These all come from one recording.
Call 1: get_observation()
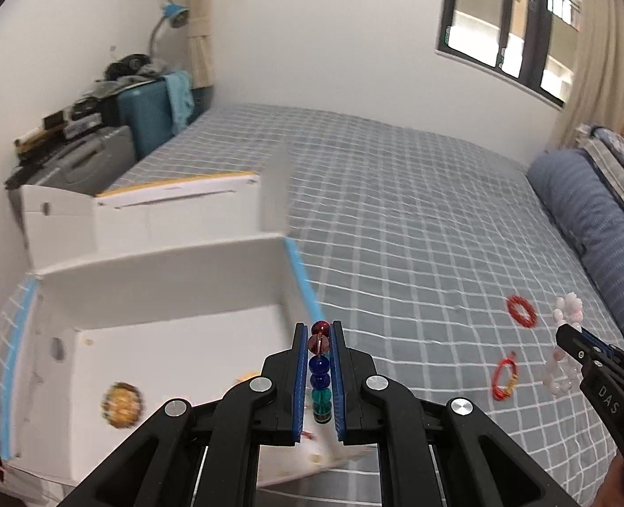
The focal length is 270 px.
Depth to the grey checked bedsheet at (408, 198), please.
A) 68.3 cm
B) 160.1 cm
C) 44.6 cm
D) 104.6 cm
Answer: A)
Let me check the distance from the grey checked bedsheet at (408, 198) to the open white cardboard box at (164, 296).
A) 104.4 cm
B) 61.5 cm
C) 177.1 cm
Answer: B)
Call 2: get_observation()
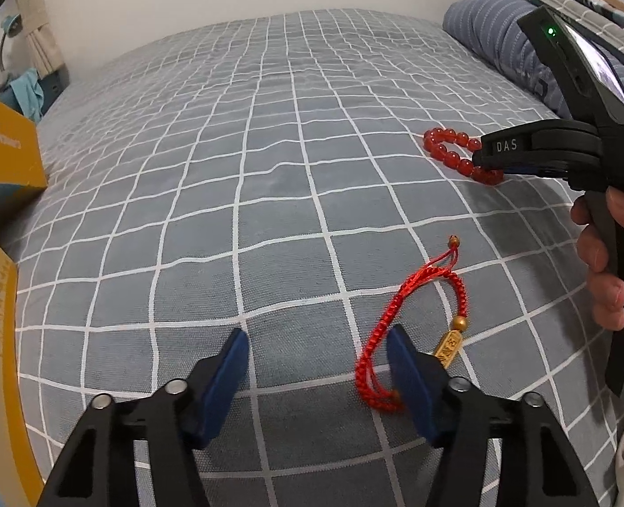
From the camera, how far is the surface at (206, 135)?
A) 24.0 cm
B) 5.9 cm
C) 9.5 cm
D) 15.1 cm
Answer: A)
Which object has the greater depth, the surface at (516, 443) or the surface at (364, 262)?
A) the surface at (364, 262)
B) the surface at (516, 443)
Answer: A)
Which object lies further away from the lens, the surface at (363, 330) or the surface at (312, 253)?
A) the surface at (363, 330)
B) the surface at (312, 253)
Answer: B)
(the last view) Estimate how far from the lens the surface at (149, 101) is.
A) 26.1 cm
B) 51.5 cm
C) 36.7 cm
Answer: C)
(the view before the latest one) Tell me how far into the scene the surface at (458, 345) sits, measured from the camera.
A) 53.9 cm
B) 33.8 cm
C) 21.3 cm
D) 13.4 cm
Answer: B)
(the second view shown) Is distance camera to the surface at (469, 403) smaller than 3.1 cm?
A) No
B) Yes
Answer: A)
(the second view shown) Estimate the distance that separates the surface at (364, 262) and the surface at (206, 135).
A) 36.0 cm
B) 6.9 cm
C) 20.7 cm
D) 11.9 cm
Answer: C)
